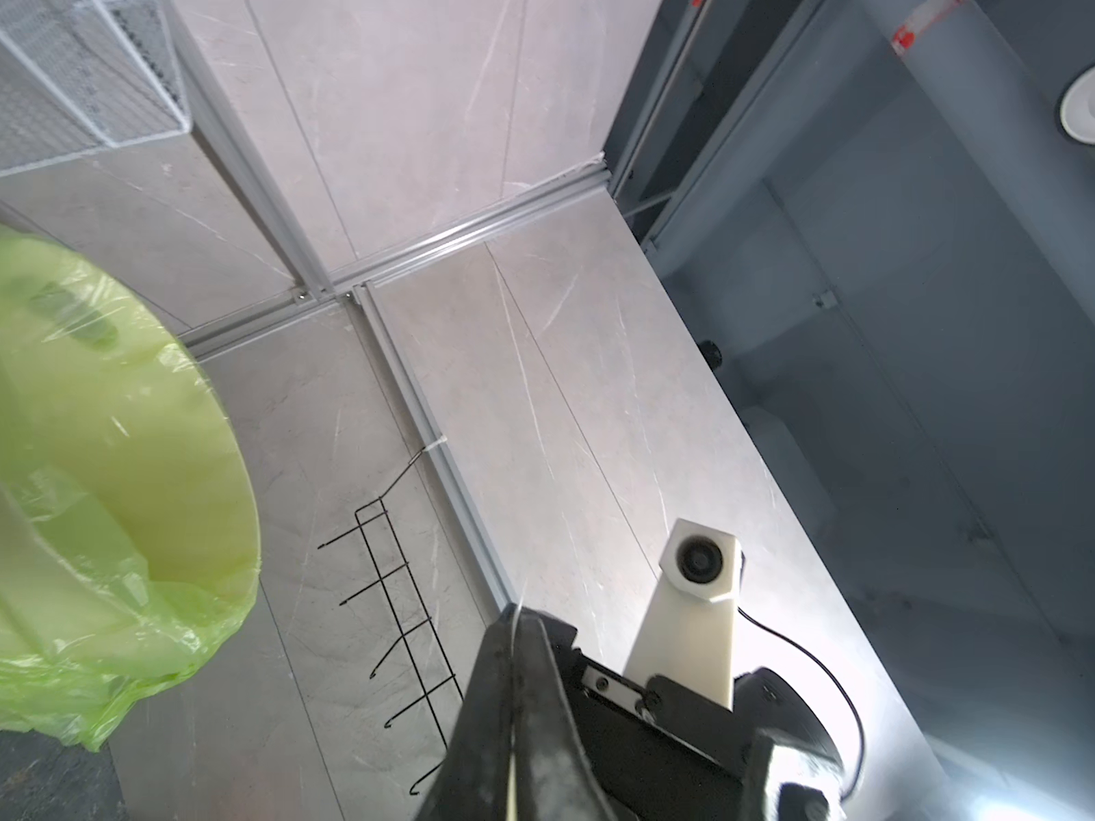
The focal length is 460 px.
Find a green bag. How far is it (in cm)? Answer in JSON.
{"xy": [60, 523], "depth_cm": 20.6}
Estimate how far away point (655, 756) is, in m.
0.184
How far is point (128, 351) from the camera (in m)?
0.387
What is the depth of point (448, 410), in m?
0.726
